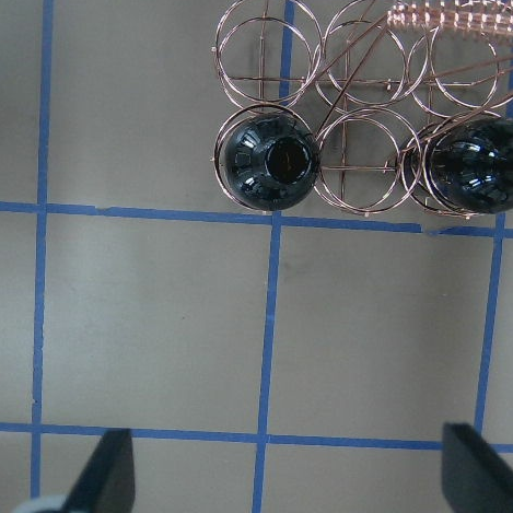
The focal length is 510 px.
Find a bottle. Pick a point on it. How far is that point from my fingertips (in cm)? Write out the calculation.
Where the fingertips would meet: pixel (284, 437), depth ≈ 16.0 cm
Bottle: pixel (271, 151), depth ≈ 27.0 cm
Forward = object depth - fingertip depth = 27.0 - 16.0 = 11.0 cm
Right of the fingertips ≈ 0.1 cm
Down from the fingertips ≈ -11.1 cm
Distance = √(forward² + right² + down²) = √(11.0² + 0.1² + (-11.1)²) = 15.6 cm
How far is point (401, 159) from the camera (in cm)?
47.0
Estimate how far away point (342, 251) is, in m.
0.53
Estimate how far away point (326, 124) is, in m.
0.52
